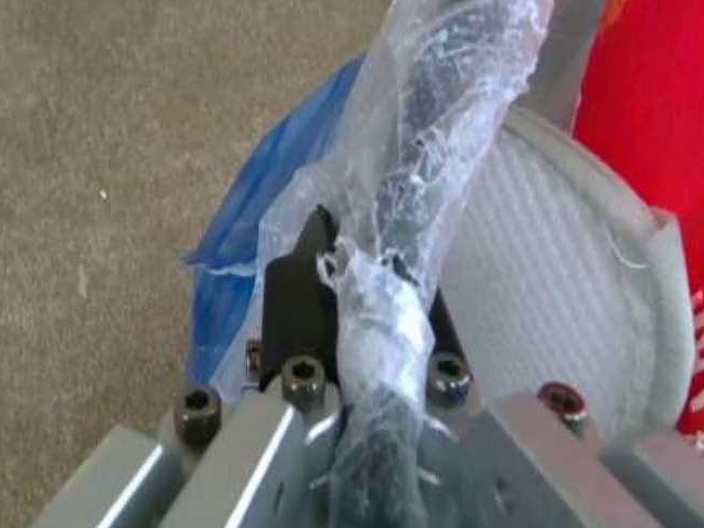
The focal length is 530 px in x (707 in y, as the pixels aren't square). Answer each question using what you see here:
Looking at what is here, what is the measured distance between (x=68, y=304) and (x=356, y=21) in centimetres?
37.4

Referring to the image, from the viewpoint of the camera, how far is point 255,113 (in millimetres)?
473

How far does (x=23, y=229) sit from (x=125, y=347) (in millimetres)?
97

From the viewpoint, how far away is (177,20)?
469 mm

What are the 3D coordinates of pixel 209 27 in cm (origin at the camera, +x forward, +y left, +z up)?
(48.4, 13.5, 16.8)

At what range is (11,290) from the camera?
1.086ft

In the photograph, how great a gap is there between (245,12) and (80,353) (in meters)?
0.299

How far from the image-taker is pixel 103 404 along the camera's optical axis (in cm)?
33.5

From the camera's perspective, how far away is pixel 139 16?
45.2cm

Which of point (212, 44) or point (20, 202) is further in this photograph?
point (212, 44)

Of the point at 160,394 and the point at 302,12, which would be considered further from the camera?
the point at 302,12

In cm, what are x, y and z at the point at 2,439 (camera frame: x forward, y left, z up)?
(30.1, 21.5, -8.2)

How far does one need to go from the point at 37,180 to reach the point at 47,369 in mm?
110

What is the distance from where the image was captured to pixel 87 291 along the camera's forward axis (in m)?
0.353

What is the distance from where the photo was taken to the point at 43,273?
344 mm

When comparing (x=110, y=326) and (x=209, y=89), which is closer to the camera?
(x=110, y=326)

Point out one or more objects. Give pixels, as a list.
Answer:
- white slipper (553, 292)

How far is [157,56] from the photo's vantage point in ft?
1.464
